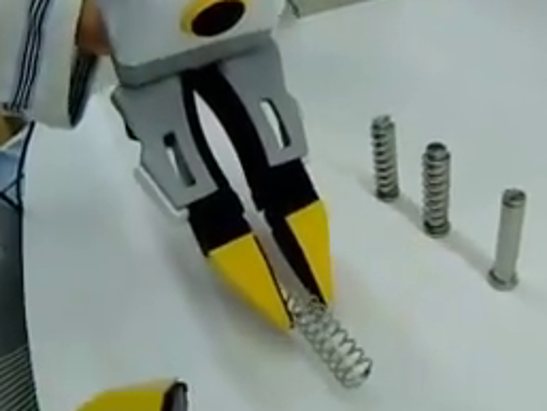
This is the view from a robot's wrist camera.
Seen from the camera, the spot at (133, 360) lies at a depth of 235 millimeters.
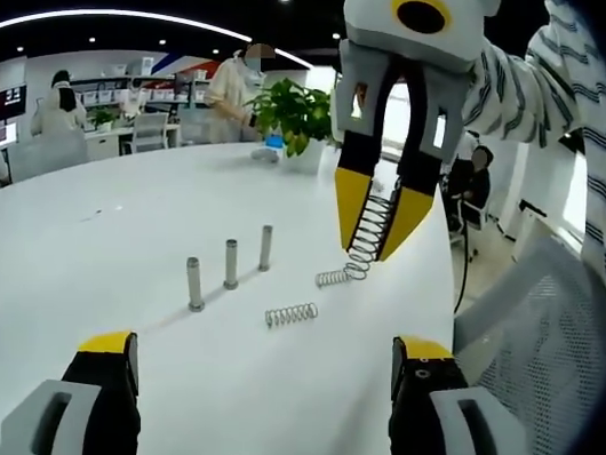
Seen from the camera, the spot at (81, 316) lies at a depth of 154 millimeters.
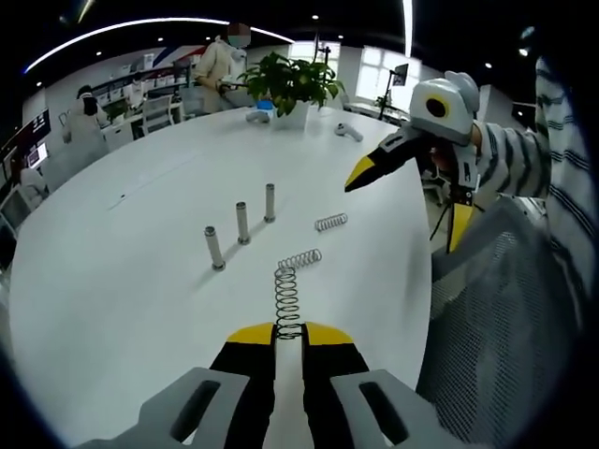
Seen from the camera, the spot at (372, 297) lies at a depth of 209 millimeters.
